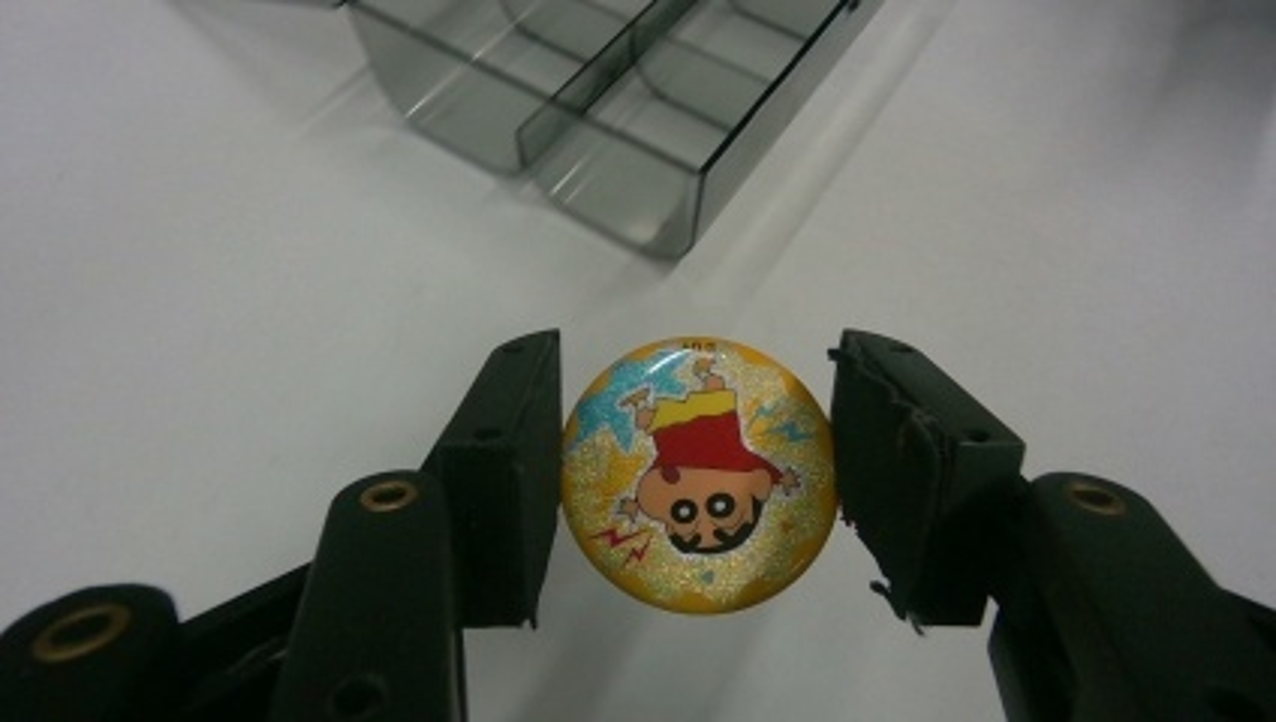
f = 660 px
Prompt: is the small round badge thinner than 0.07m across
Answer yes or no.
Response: Yes

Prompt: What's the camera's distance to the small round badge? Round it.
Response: Approximately 0.09m

